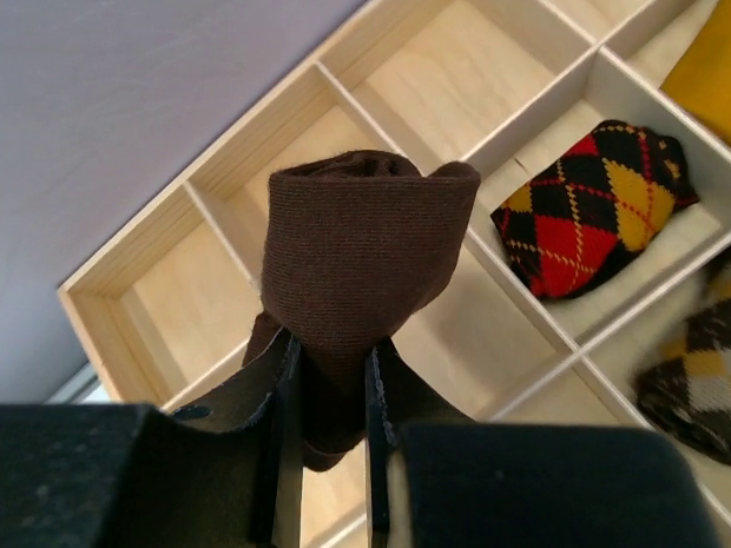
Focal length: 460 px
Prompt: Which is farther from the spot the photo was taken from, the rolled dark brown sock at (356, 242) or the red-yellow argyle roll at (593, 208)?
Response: the red-yellow argyle roll

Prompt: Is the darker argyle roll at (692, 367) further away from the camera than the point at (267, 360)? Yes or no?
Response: yes

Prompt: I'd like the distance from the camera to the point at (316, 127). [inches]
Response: 12.5 in

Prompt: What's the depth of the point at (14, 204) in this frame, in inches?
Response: 9.4 in

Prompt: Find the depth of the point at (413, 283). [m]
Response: 0.112 m

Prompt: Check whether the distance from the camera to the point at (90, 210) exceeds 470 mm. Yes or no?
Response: no

